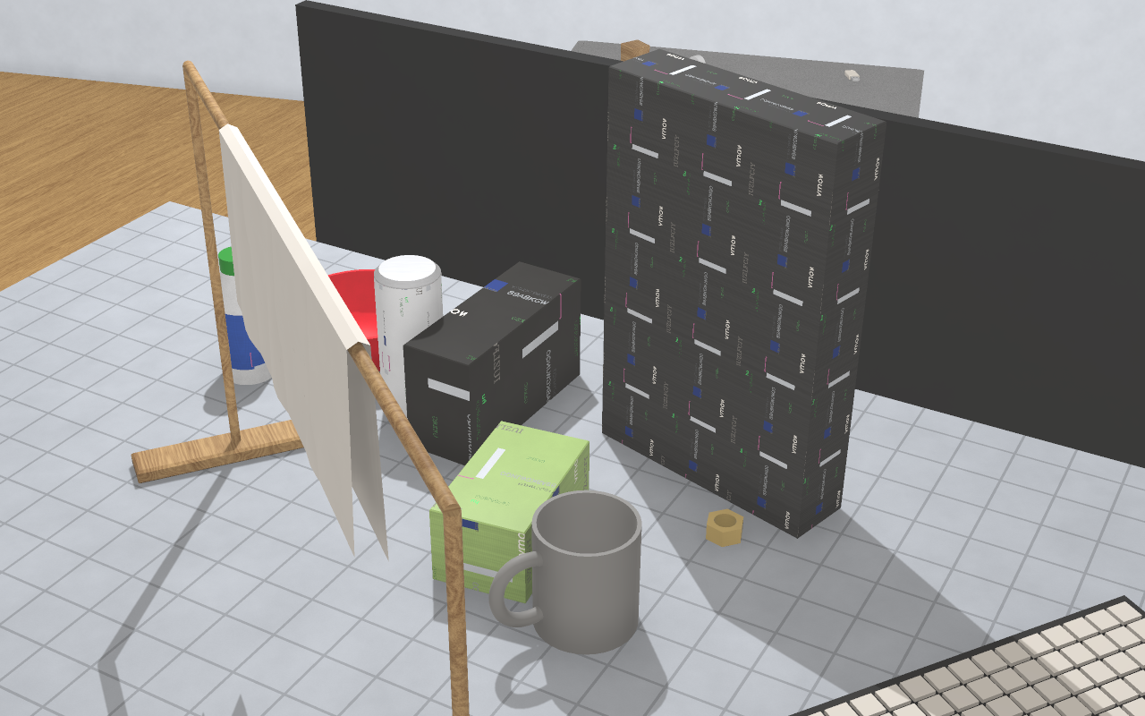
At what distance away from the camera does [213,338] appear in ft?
4.486

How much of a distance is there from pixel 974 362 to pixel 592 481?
1.710 feet

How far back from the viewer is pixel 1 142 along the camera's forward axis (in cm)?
359.8

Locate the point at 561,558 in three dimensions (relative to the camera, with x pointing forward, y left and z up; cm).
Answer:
(97.4, 0.7, -12.9)

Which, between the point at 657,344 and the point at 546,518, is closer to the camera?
the point at 546,518

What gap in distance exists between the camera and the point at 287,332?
836 millimetres

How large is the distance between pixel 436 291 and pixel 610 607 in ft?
1.060

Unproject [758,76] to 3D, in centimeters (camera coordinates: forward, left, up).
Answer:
(258.3, -31.6, 47.9)

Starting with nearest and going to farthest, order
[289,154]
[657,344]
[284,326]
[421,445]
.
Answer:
[421,445] < [284,326] < [657,344] < [289,154]

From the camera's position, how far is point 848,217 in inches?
39.42

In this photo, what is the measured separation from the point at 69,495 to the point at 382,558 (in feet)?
0.850

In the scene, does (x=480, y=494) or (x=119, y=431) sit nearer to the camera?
(x=480, y=494)

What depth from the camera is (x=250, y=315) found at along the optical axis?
3.096ft

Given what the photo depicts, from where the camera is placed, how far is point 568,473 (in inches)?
42.76

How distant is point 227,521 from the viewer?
113.3cm

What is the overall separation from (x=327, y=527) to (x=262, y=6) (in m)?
2.853

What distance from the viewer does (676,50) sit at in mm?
2694

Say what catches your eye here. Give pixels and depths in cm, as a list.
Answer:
- mug [579,583]: 97.9 cm
- box [736,281]: 106.6 cm
